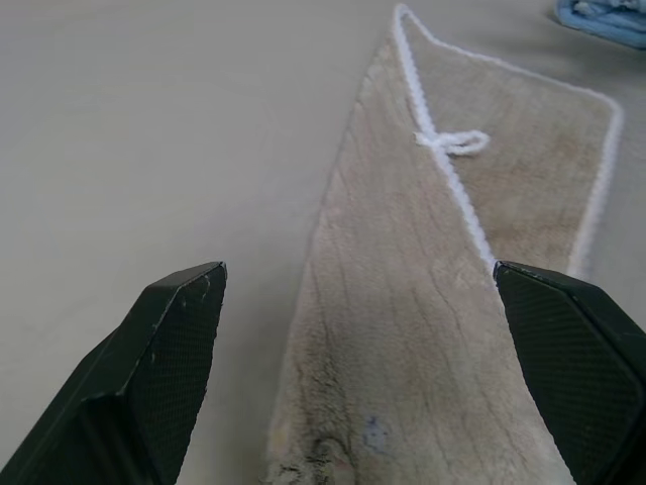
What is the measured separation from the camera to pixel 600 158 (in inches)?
10.65

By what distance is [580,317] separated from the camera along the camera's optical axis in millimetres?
69

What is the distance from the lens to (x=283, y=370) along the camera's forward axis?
0.546 feet

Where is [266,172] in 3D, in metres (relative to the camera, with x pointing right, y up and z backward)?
(-0.035, 0.046, -0.253)

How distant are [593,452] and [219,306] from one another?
0.083 metres

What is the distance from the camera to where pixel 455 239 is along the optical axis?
8.49 inches

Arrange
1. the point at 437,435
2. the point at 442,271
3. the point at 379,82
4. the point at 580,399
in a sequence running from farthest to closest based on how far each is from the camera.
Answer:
1. the point at 379,82
2. the point at 442,271
3. the point at 437,435
4. the point at 580,399

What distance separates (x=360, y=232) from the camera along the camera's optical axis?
0.717ft

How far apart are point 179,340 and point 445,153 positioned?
23.4 cm

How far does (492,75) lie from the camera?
1.124 ft

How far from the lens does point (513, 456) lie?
148mm

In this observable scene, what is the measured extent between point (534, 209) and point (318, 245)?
0.430 feet

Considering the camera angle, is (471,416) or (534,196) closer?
(471,416)

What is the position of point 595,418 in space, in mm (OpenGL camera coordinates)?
(46, -29, -65)

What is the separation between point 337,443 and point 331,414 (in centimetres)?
1.1

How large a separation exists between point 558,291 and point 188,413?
76 millimetres

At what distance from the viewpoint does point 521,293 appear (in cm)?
9.3

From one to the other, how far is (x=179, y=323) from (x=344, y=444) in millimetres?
103

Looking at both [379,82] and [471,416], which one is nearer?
[471,416]

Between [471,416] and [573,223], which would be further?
[573,223]

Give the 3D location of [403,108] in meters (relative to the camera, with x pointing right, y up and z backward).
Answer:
(0.061, 0.104, -0.302)

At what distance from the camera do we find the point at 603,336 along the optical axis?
0.064 metres

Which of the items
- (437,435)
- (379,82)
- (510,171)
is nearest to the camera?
(437,435)
